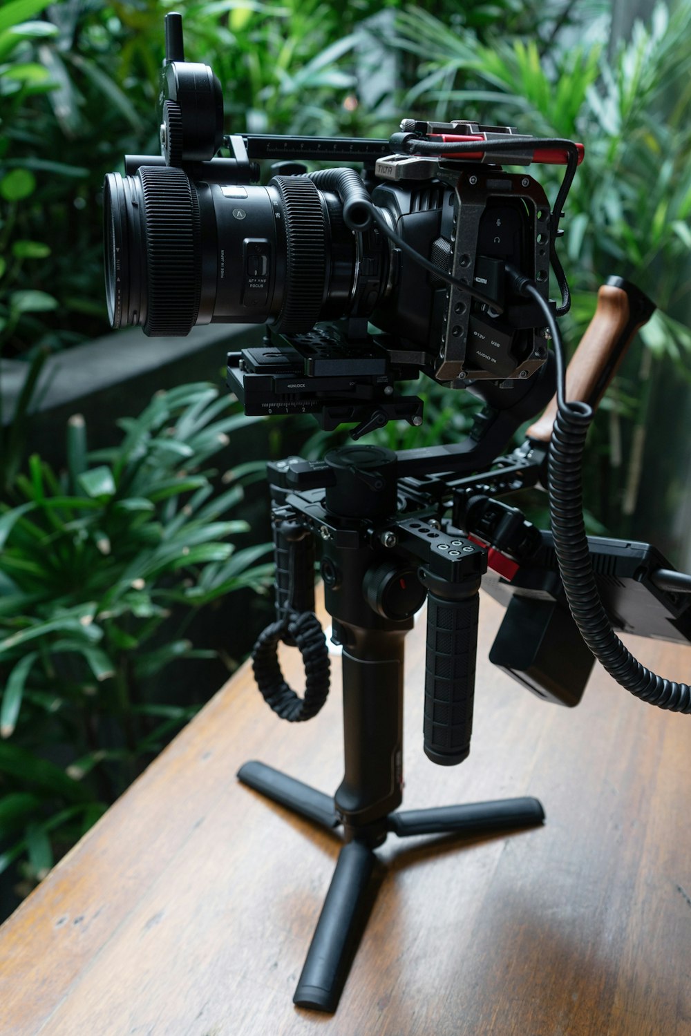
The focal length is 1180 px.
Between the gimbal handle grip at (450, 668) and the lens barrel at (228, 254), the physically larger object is the lens barrel.
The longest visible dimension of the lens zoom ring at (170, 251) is 3.3 inches.
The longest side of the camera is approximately 9.6 inches.
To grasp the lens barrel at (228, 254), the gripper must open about 2.8 inches.
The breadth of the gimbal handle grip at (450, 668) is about 1.0 inches.
